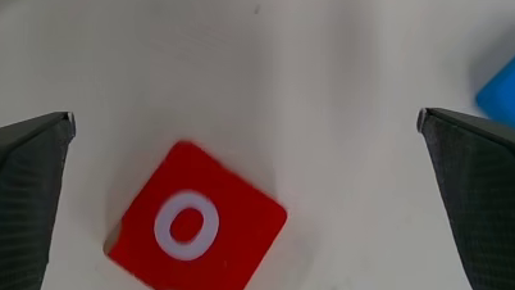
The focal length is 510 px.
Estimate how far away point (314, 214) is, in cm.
12.5
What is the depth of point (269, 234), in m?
0.120
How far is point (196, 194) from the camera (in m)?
0.120
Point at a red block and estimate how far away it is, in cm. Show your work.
Position in the image: (199, 227)
Opposite edges: (140, 193), (252, 272)
Apparent size = √((252 - 140)² + (272 - 193)²) = 137 px
Real size ≈ 3.2 cm
Depth = focal length · real size / apparent size = 510 · 3.2 / 137 = 11.9 cm
